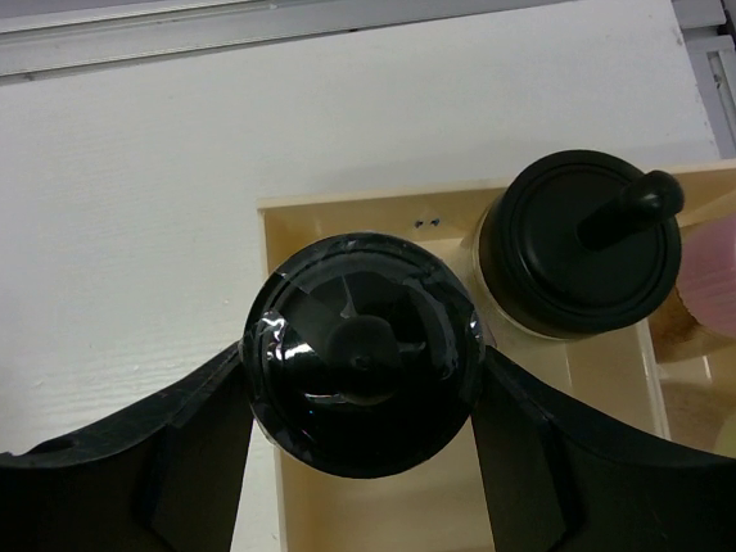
Between the pale wooden tray at (379, 542) and the black-capped jar at (364, 363), what's closest to the camera?
Options: the black-capped jar | the pale wooden tray
-> the black-capped jar
Of the two, pixel (472, 3) and pixel (285, 267), which one is farther back?
Options: pixel (472, 3) | pixel (285, 267)
-> pixel (472, 3)
i need the depth for pixel (247, 253)
Options: 27.3 centimeters | 50.2 centimeters
-> 27.3 centimeters
Which is nearer in depth, pixel (297, 294) or pixel (98, 46)?
Options: pixel (297, 294) | pixel (98, 46)
-> pixel (297, 294)
Along the viewing direction, how far away is pixel (100, 36)?
Options: 15.9 centimeters | 30.7 centimeters | 59.1 centimeters | 8.3 centimeters
-> 30.7 centimeters
Guess how far pixel (171, 181) is from the lens.
Options: 27.9 centimeters | 51.2 centimeters
-> 27.9 centimeters
How far is it from the black-capped jar at (364, 363) over to pixel (247, 253)?
Options: 17.7 centimeters | 11.7 centimeters
-> 17.7 centimeters
Tell me how far it is between the pale wooden tray at (379, 542) and pixel (472, 3).
Options: 32.1 centimeters | 21.9 centimeters
-> 32.1 centimeters
